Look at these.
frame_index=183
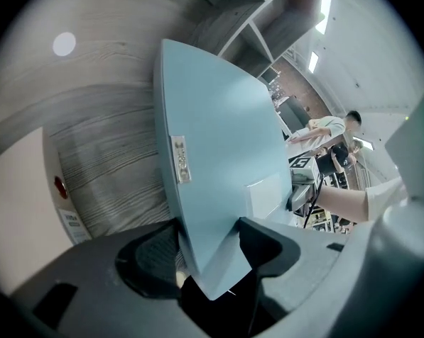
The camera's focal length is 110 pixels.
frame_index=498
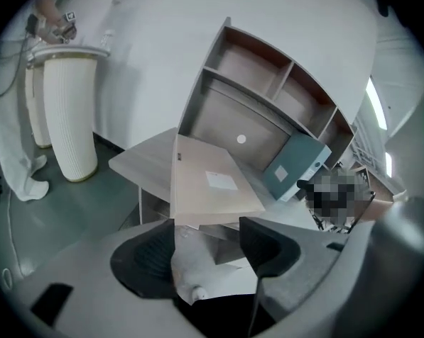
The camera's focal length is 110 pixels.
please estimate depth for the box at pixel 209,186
It's about 9.7 in away.
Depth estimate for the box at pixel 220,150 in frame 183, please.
That's 3.9 in.
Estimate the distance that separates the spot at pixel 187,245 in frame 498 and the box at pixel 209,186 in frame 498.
The distance is about 30.7 in.
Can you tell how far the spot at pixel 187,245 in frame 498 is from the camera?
Around 29.2 in.
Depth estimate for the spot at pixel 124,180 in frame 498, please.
Roughly 23.9 in from the viewpoint.
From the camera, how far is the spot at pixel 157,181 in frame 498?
Approximately 10.0 in.
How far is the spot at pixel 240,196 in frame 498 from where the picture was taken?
Approximately 10.4 in.
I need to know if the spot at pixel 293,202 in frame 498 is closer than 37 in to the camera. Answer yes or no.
Yes.
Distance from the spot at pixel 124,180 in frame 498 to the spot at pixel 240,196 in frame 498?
approx 29.6 in
